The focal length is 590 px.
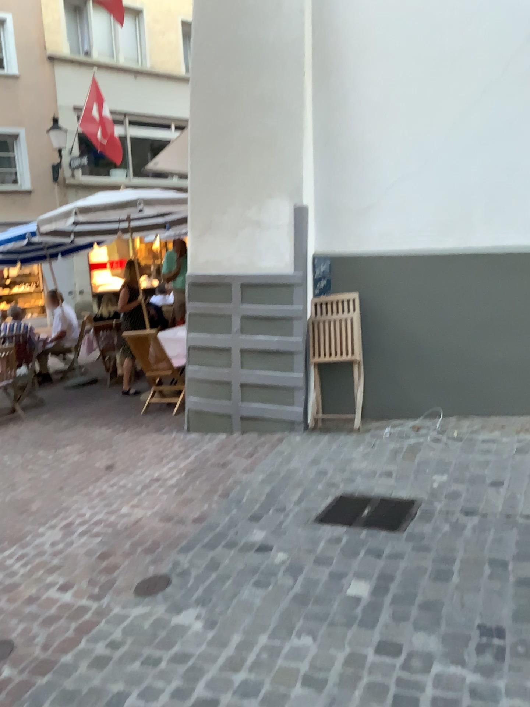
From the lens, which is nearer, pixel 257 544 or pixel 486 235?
pixel 257 544

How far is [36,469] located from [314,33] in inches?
160

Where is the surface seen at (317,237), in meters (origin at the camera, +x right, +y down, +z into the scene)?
(0.42, -0.85, 4.62)

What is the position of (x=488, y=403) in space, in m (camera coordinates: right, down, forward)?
(1.59, 0.41, 4.16)

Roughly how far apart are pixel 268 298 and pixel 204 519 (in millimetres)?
1890

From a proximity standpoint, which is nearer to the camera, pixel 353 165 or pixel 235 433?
pixel 353 165

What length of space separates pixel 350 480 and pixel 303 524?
0.61 m

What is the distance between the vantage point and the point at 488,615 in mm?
2188

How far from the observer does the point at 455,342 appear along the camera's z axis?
13.8ft

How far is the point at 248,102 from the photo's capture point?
179 inches

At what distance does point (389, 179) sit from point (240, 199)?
1170mm

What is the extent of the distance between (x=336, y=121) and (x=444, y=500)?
2.80 m

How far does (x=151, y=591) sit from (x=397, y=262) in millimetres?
2812

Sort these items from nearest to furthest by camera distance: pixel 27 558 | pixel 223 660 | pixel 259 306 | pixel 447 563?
pixel 223 660 < pixel 447 563 < pixel 27 558 < pixel 259 306

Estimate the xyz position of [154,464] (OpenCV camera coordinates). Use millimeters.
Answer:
(-849, 919, 4578)

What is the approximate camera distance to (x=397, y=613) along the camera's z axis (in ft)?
7.50

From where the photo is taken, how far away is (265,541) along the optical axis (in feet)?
10.0

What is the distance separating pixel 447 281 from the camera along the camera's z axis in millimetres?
4191

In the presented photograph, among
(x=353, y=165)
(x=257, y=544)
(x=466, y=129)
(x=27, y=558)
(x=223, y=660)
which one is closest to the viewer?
(x=223, y=660)

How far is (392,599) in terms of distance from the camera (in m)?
2.38

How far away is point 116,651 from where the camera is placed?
2.34 m

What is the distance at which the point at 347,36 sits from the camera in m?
4.22

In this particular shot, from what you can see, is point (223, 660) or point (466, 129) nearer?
point (223, 660)
